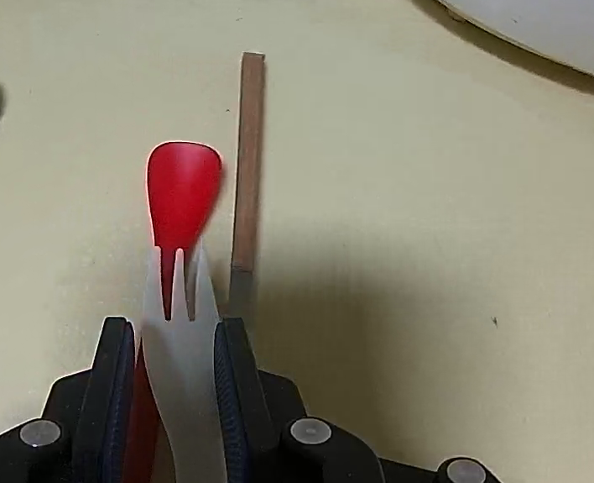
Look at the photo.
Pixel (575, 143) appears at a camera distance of 25.9 cm.
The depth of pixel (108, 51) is 21.1 cm.
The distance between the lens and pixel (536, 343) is 17.5 cm.
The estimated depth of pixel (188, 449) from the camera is 12.1 cm.
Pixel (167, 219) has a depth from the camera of 16.1 cm.
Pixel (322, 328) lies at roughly 15.8 cm from the camera.
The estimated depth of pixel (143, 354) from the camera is 13.4 cm.
